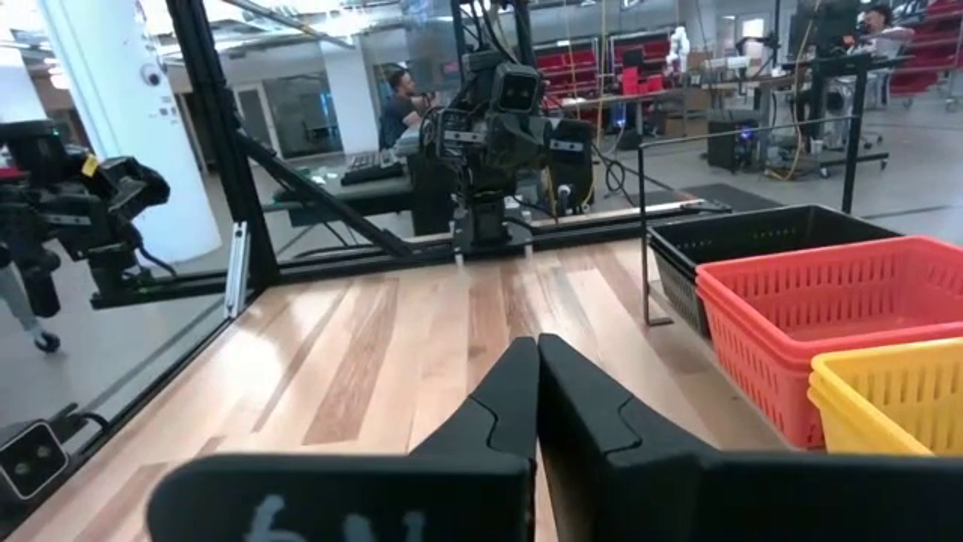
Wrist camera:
> to reach the yellow basket @ (884, 390) the gripper should move how much each direction in its frame
(A) 16 centimeters left; 7 centimeters up; 8 centimeters forward (B) 16 centimeters right; 7 centimeters down; 8 centimeters forward (C) 16 centimeters right; 7 centimeters up; 8 centimeters forward (D) 16 centimeters left; 7 centimeters down; 8 centimeters forward
(B) 16 centimeters right; 7 centimeters down; 8 centimeters forward
> depth of the black basket @ (787, 223)
(A) 27 centimeters (B) 44 centimeters
(B) 44 centimeters
> Estimate how much forward motion is left before the fingertips come level with the red basket @ (804, 303).
(A) 45 centimeters (B) 21 centimeters (C) 10 centimeters (D) 95 centimeters
(B) 21 centimeters
> Am I to the right of the black basket @ (787, 223), meaning I should slide left?
(A) Yes (B) No
(B) No
> What left-right shift would put the TCP in line with the red basket @ (804, 303)?
(A) 21 centimeters right (B) 21 centimeters left
(A) 21 centimeters right
